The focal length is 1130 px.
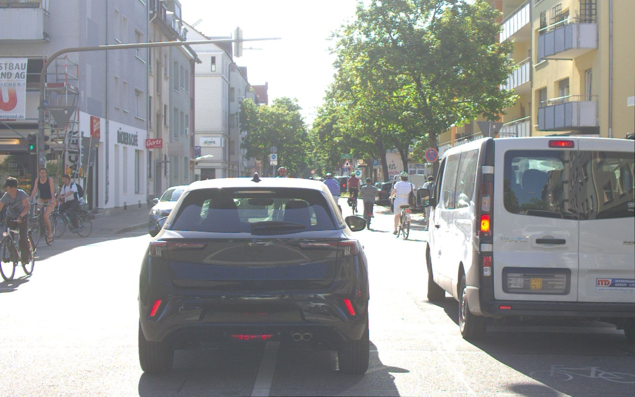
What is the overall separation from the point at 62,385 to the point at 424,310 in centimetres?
599

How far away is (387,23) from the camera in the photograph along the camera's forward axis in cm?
4848

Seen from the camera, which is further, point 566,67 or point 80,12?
point 566,67

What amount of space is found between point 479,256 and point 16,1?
103ft

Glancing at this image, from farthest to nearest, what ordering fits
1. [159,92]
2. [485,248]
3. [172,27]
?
[172,27], [159,92], [485,248]

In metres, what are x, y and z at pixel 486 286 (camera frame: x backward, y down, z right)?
(-10.19, 0.83, 1.54)

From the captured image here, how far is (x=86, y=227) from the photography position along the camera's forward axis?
1292 inches

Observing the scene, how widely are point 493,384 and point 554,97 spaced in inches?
1739

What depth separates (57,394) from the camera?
26.4 feet

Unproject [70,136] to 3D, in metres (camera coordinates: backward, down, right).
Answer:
(-39.95, -2.05, -8.63)

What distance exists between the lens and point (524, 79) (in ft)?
188

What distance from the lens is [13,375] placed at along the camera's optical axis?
8.87 m

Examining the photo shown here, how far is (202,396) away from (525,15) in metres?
56.0

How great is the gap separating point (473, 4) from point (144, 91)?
15.5 m

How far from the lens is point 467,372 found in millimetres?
9218

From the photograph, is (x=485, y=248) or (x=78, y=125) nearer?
(x=485, y=248)

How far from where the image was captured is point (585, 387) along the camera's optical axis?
8605 mm

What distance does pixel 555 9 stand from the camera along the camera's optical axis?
50.2 metres

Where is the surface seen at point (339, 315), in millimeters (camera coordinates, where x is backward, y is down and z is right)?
(-8207, 869, 172)

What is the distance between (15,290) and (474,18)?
36560 mm

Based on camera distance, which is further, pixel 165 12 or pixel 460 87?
pixel 165 12

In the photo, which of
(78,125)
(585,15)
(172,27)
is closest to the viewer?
(78,125)

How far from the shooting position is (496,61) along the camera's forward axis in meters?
46.9
